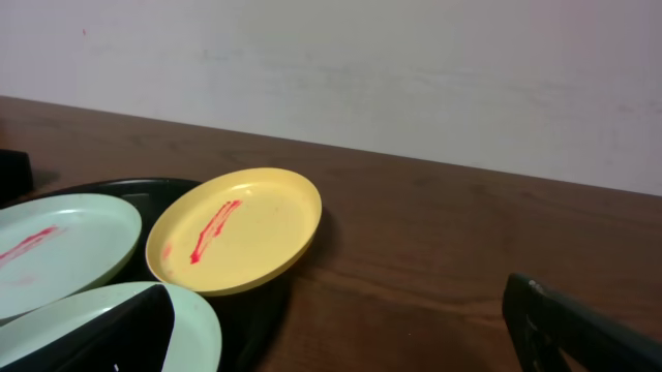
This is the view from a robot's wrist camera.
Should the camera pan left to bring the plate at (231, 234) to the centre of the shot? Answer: yes
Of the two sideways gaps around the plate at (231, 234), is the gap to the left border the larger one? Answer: no
